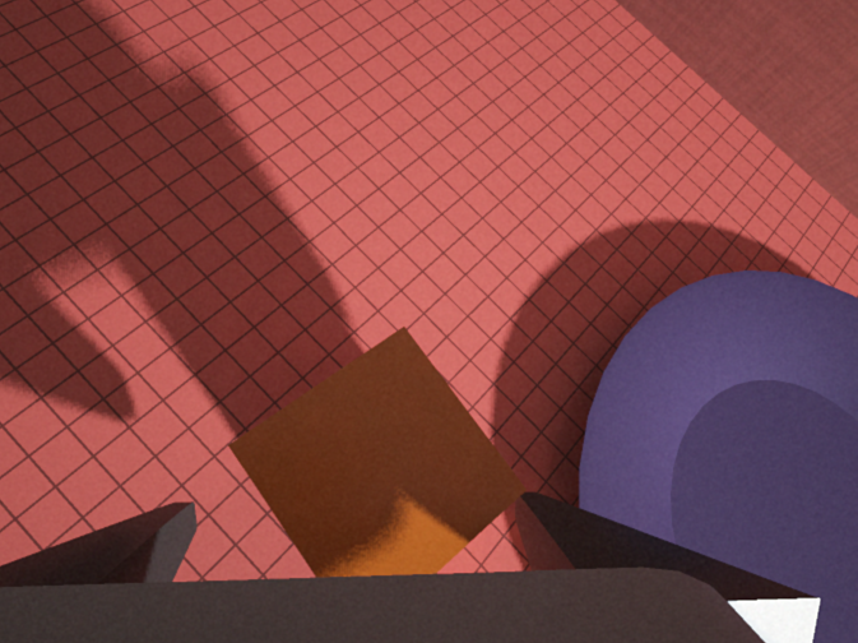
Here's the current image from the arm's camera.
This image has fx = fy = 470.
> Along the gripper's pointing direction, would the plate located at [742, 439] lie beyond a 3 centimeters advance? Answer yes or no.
Yes.
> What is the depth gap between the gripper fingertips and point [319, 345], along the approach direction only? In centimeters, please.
4.3
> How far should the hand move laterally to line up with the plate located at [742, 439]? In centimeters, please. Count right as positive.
13.3
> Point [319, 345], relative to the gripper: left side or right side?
left
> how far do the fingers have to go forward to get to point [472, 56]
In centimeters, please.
11.5
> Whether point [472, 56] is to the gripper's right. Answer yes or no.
Yes.
